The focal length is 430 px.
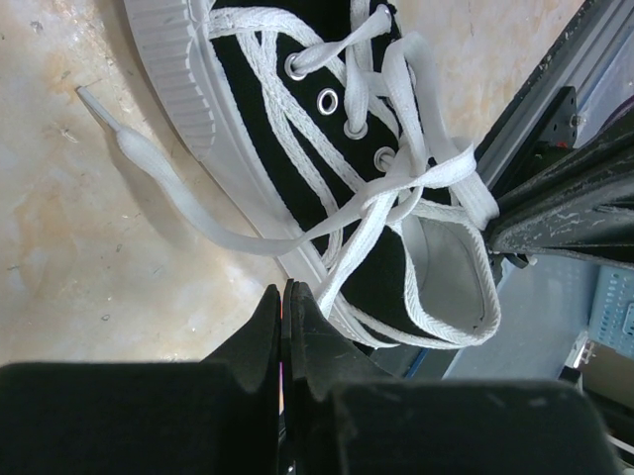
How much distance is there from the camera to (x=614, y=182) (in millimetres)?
145

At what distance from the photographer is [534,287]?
51.6cm

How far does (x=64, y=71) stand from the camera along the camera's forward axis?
0.437ft

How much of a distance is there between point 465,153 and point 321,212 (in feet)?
0.177

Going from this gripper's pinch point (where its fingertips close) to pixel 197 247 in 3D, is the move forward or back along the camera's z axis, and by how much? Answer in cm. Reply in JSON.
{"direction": "forward", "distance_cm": 3.7}

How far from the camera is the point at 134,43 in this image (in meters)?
0.146

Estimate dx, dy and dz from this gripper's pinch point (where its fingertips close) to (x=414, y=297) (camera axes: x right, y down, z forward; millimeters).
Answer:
(49, 5, 28)

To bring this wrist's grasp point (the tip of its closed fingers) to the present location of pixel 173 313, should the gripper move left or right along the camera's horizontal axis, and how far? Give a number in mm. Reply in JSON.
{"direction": "left", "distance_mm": 54}

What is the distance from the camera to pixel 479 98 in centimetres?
32.9

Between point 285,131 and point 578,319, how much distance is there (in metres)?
0.741

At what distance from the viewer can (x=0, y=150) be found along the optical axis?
126 mm

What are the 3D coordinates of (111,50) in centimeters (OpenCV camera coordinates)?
(-7.0, -6.4, 14.1)

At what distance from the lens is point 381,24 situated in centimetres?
15.3

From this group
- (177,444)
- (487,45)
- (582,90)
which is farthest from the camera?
(582,90)

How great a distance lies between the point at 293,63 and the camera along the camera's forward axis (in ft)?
0.463

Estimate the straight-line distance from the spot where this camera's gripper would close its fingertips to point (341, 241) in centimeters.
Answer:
3.3

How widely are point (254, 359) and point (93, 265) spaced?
0.342ft

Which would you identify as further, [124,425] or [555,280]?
[555,280]

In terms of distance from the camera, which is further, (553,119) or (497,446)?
(553,119)

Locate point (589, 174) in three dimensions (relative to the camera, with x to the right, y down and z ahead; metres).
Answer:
(0.093, -0.021, 0.151)

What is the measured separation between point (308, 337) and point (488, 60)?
0.304 meters

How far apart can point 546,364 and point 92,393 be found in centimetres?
73.9

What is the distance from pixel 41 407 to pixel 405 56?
15.0 centimetres

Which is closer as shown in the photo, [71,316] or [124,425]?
[124,425]

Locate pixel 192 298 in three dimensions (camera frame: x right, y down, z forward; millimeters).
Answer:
(-57, 28, 191)

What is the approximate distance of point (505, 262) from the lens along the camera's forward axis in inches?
17.07

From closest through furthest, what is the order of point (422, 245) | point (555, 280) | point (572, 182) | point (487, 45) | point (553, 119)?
point (572, 182)
point (422, 245)
point (487, 45)
point (553, 119)
point (555, 280)
